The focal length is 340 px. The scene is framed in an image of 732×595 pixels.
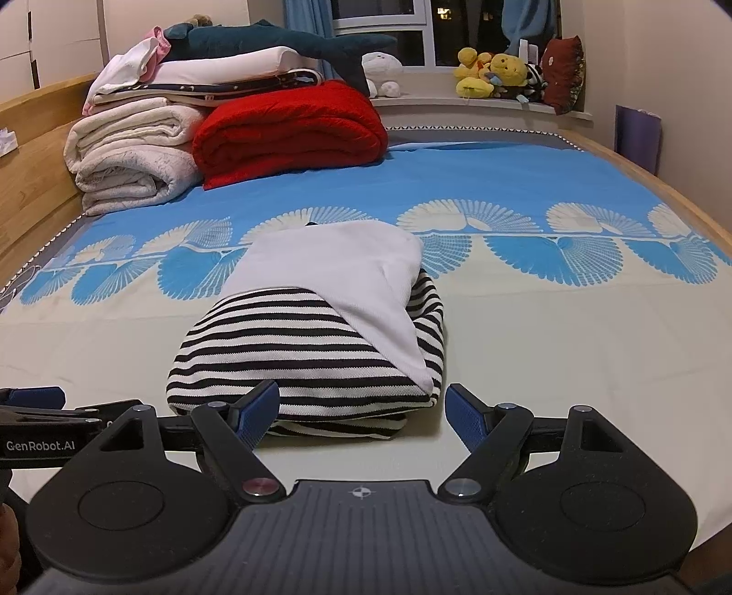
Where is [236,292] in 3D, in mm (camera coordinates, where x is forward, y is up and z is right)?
(335, 16, -131)

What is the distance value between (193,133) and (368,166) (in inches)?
21.97

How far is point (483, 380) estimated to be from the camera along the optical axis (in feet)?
1.044

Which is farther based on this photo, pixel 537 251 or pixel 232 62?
pixel 232 62

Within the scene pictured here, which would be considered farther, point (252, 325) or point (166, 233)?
point (166, 233)

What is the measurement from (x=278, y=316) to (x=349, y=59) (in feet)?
3.105

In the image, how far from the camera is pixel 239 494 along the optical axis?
5.4 centimetres

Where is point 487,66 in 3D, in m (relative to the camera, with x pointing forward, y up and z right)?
(1.152, 1.057, 0.536)

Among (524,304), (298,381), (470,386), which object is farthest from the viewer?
(524,304)

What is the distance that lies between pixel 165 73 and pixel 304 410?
3.839 ft

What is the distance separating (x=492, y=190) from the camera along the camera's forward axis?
2.288 ft

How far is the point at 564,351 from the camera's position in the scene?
33.2 centimetres

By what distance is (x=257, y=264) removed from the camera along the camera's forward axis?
0.372 m

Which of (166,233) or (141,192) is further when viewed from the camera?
(141,192)

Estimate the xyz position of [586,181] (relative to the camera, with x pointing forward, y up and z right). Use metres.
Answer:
(0.740, 0.345, 0.601)

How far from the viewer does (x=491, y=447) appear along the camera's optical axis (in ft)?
0.230

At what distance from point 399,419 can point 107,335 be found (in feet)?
1.501

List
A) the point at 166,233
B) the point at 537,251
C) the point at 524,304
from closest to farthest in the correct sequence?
the point at 524,304 < the point at 537,251 < the point at 166,233

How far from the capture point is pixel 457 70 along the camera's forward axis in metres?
1.225

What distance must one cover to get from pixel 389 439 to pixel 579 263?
0.408 metres

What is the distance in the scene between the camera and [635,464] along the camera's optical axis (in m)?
0.052

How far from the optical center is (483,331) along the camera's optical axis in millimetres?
371

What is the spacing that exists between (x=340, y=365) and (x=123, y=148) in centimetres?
108.7
